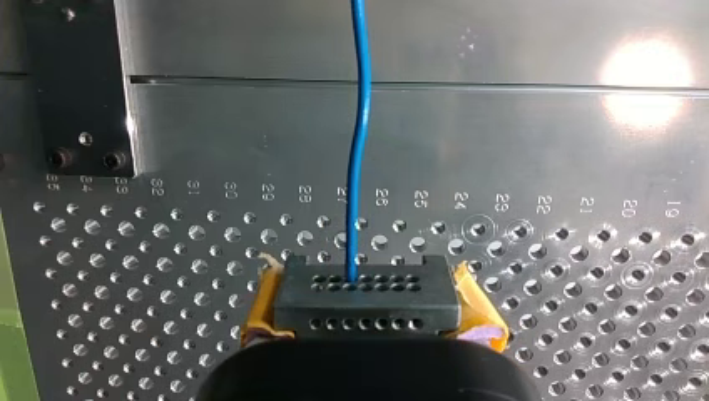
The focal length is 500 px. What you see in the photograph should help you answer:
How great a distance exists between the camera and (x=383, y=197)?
0.26 m

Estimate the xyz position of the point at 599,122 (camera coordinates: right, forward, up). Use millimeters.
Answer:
(113, 235, 43)

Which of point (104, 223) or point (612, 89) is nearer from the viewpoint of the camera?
point (612, 89)

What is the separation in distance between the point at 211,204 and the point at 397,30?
13.0 centimetres

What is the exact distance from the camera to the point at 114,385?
313 mm

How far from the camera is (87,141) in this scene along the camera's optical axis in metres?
0.26

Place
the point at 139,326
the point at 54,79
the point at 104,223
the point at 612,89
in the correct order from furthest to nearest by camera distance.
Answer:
the point at 139,326, the point at 104,223, the point at 54,79, the point at 612,89

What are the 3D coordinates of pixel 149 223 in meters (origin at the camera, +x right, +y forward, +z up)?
(-0.113, 0.276, -0.005)

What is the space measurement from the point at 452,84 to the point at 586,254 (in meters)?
0.11

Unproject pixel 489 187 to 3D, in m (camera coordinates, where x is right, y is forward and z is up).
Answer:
(0.066, 0.250, 0.013)

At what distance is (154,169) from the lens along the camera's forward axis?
266mm

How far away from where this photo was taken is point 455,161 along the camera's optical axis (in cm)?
24.7

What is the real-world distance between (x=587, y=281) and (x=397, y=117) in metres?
0.13

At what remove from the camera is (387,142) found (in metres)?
0.25

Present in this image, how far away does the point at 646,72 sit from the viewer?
226 mm

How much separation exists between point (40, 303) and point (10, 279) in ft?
0.07

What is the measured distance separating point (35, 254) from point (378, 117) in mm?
212

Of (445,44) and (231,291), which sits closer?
(445,44)

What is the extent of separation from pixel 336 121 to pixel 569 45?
0.364 ft

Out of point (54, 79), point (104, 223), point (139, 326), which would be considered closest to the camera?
point (54, 79)

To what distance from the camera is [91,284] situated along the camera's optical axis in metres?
0.29

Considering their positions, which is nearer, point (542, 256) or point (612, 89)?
point (612, 89)

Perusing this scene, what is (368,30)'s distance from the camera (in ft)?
0.77
